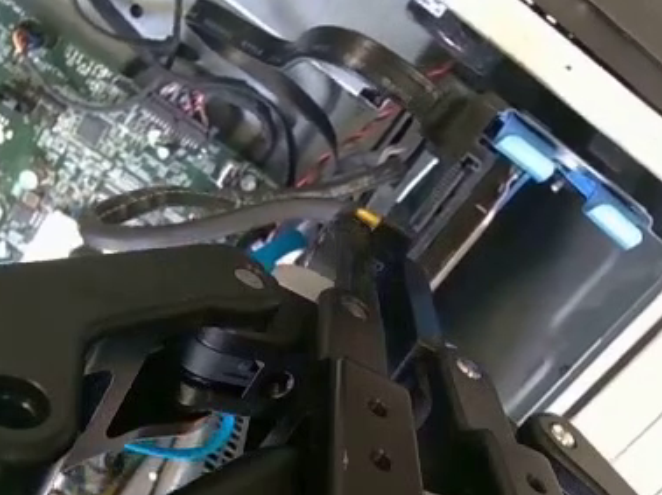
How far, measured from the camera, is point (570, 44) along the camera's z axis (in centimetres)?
15.9

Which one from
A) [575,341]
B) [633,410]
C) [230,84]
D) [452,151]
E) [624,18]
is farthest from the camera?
[633,410]

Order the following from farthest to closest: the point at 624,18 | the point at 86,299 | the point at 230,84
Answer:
1. the point at 230,84
2. the point at 624,18
3. the point at 86,299

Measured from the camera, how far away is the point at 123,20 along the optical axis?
1.027 feet

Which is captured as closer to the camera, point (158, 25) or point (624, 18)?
point (624, 18)

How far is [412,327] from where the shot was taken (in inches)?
5.24

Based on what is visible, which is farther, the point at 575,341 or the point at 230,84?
the point at 230,84

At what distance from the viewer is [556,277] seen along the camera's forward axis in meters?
0.242

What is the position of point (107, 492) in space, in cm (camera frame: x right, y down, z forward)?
(-12.0, 13.2, 36.7)

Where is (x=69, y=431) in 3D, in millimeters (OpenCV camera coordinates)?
(-27, 19, 72)

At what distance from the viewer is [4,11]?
31.1cm

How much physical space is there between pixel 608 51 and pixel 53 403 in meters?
0.140

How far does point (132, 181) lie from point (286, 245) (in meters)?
0.113

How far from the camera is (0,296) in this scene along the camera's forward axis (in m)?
0.084

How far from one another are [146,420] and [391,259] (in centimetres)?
7.1

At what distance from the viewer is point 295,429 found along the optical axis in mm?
99

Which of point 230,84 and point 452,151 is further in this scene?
point 230,84

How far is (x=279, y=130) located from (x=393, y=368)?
0.693 feet

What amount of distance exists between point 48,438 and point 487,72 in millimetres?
153

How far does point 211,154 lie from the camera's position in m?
0.325

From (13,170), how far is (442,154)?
263 millimetres

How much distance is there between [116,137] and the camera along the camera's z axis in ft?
1.066

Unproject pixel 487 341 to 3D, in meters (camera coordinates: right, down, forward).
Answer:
(0.059, 0.035, 0.256)
